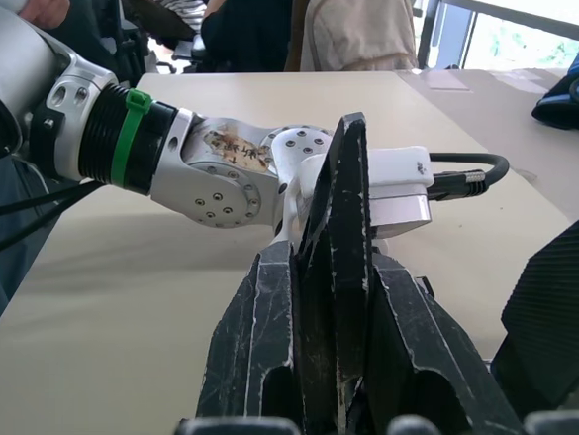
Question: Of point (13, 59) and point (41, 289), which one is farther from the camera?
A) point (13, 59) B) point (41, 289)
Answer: B

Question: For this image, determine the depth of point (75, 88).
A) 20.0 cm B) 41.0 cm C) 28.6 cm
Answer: A

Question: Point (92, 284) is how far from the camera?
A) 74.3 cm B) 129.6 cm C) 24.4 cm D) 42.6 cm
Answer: C

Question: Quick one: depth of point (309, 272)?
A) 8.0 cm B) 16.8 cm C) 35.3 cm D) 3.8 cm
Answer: A

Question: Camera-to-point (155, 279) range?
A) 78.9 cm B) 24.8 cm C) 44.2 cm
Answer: B

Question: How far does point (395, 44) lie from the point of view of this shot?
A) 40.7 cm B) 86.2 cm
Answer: B

